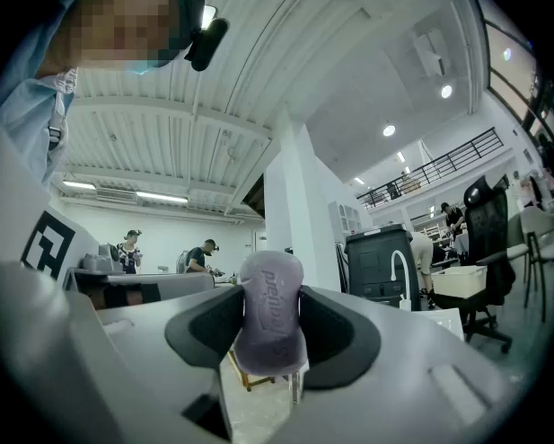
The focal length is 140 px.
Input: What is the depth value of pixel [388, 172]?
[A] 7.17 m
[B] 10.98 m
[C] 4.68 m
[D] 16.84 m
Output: C
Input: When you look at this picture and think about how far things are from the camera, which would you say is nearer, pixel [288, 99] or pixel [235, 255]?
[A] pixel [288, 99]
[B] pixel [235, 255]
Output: A
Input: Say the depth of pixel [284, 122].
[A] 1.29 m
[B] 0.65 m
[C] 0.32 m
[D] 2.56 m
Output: A
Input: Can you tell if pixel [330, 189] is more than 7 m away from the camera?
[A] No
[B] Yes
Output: A
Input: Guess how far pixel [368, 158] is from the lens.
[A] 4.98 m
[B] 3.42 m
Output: A
